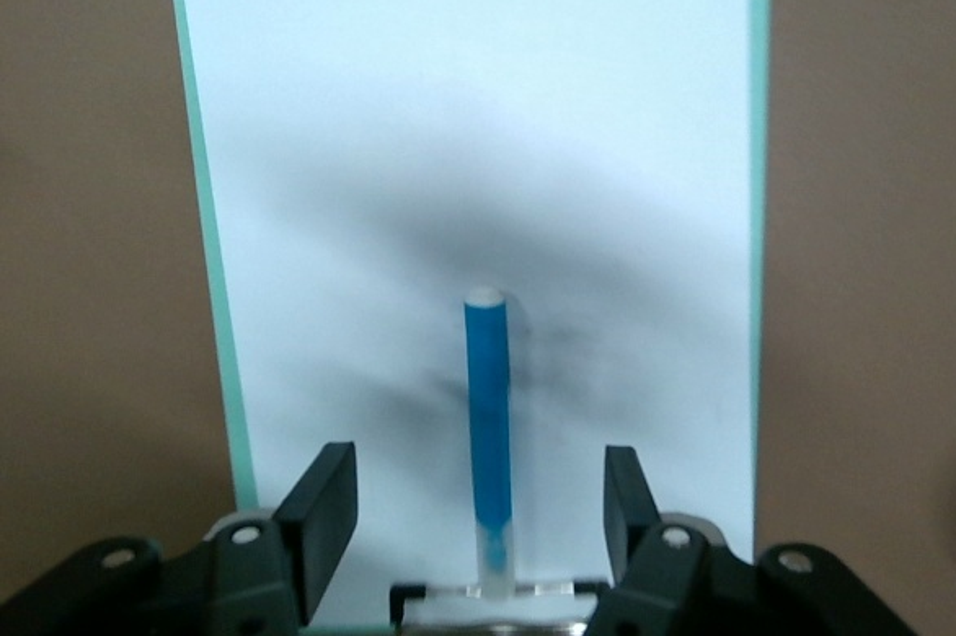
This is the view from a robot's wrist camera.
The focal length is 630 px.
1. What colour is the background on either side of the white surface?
Brown.
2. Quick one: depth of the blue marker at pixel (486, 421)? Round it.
Close to 25 centimetres.
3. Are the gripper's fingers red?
No, they're black.
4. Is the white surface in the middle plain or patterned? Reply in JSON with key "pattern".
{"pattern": "plain"}
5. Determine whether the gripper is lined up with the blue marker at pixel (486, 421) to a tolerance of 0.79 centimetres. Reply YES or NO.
NO
